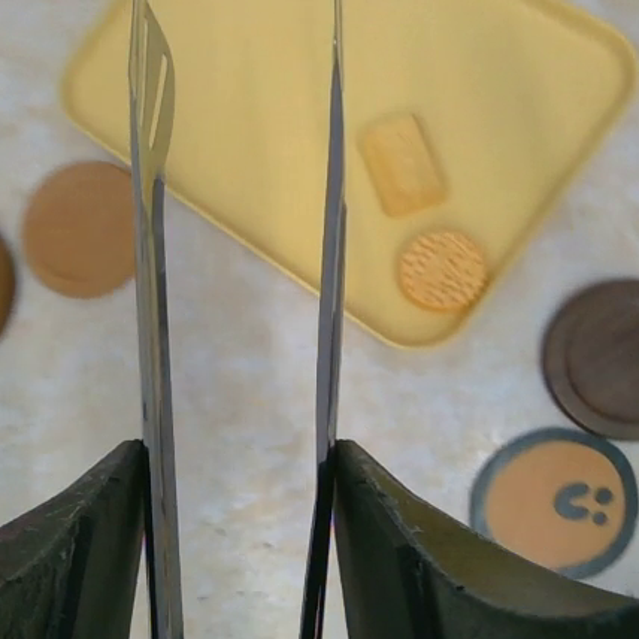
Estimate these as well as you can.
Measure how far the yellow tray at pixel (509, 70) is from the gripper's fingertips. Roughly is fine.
339 mm
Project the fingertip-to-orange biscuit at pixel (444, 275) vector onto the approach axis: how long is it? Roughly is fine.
193 mm
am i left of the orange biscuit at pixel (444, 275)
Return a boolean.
true
